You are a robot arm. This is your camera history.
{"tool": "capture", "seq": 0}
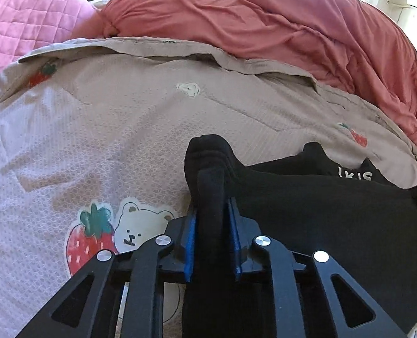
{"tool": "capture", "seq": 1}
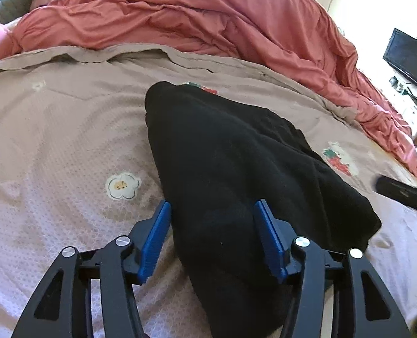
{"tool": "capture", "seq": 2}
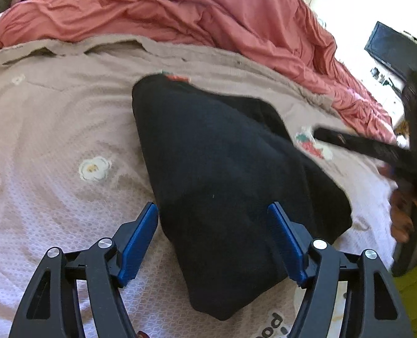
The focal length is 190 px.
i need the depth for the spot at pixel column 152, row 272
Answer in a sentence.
In camera coordinates, the spot at pixel column 152, row 272 has a depth of 0.117 m.
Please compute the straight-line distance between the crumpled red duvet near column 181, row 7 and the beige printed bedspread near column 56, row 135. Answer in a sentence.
Between the crumpled red duvet near column 181, row 7 and the beige printed bedspread near column 56, row 135, the distance is 0.452 m.
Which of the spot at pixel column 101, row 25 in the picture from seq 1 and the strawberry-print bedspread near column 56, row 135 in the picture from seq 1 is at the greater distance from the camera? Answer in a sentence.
Between the spot at pixel column 101, row 25 in the picture from seq 1 and the strawberry-print bedspread near column 56, row 135 in the picture from seq 1, the greater distance from the camera belongs to the spot at pixel column 101, row 25 in the picture from seq 1.
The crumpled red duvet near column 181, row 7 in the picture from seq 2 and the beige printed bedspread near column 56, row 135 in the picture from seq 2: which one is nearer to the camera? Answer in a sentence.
Between the crumpled red duvet near column 181, row 7 in the picture from seq 2 and the beige printed bedspread near column 56, row 135 in the picture from seq 2, the one more in the foreground is the beige printed bedspread.
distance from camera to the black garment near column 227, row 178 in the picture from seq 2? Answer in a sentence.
Seen from the camera, the black garment near column 227, row 178 in the picture from seq 2 lies at a depth of 0.125 m.
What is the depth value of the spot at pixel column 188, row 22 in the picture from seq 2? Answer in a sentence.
The spot at pixel column 188, row 22 in the picture from seq 2 appears at a camera distance of 0.403 m.
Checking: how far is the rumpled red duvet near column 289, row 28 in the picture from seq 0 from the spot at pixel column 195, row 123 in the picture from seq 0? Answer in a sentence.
The 3D distance between the rumpled red duvet near column 289, row 28 in the picture from seq 0 and the spot at pixel column 195, row 123 in the picture from seq 0 comes to 0.365 m.
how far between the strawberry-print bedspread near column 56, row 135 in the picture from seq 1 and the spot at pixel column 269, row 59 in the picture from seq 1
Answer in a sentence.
A string stretched from the strawberry-print bedspread near column 56, row 135 in the picture from seq 1 to the spot at pixel column 269, row 59 in the picture from seq 1 would measure 0.521 m.
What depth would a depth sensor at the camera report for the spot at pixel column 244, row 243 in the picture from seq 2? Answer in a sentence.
The estimated depth of the spot at pixel column 244, row 243 in the picture from seq 2 from the camera is 0.104 m.
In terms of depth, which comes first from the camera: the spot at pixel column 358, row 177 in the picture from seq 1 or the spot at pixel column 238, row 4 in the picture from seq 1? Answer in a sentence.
In the comparison between the spot at pixel column 358, row 177 in the picture from seq 1 and the spot at pixel column 238, row 4 in the picture from seq 1, the closer to the camera is the spot at pixel column 358, row 177 in the picture from seq 1.
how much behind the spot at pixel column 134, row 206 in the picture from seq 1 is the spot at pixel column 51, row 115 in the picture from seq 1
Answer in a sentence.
Compared with the spot at pixel column 134, row 206 in the picture from seq 1, the spot at pixel column 51, row 115 in the picture from seq 1 is farther from the lens by 0.035 m.
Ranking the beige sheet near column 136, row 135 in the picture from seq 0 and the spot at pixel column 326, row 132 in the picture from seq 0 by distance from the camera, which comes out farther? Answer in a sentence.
When the beige sheet near column 136, row 135 in the picture from seq 0 and the spot at pixel column 326, row 132 in the picture from seq 0 are compared by camera distance, the farther is the spot at pixel column 326, row 132 in the picture from seq 0.
